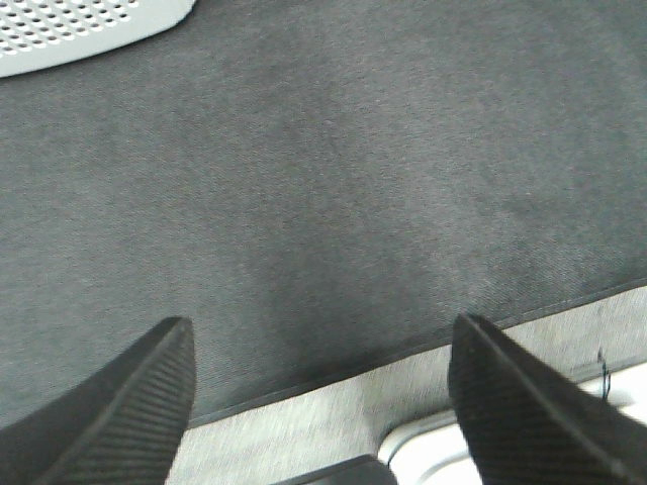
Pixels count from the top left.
Seen from the camera, the surface at (x=196, y=303) lies at a depth of 13.4 inches.
From the viewpoint of this photo, the surface at (x=172, y=86) is 15.1 inches away.
The image puts the surface at (x=286, y=69) at a depth of 15.2 inches.
